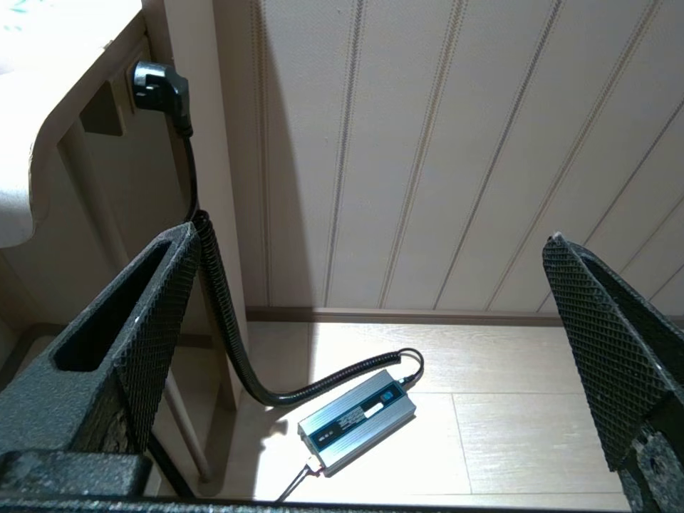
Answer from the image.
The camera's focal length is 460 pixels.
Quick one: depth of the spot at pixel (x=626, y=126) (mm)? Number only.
641
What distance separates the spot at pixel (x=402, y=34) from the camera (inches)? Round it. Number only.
22
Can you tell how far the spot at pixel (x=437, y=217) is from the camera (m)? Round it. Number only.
0.80
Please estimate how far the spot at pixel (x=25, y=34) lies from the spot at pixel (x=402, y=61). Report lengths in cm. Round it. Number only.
44
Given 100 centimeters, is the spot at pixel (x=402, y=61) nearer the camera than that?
Yes.
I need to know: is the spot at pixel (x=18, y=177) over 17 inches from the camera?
No.
